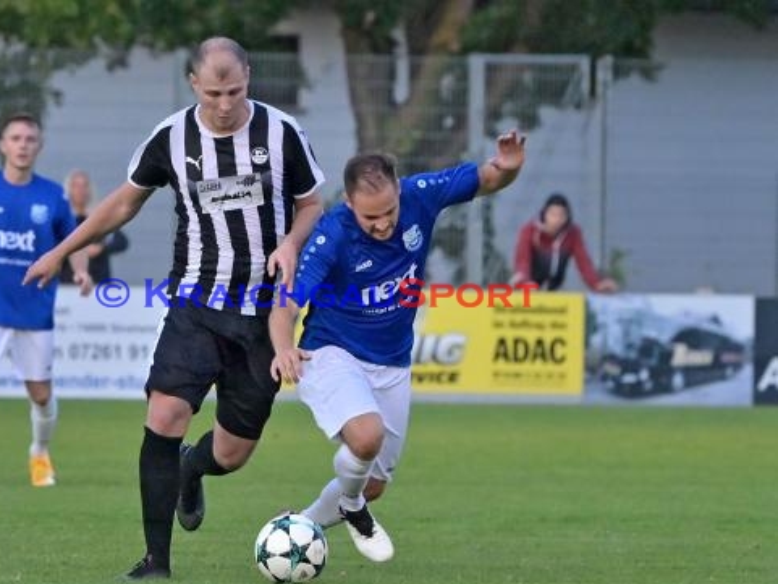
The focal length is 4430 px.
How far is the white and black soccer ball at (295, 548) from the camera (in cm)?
1732.8
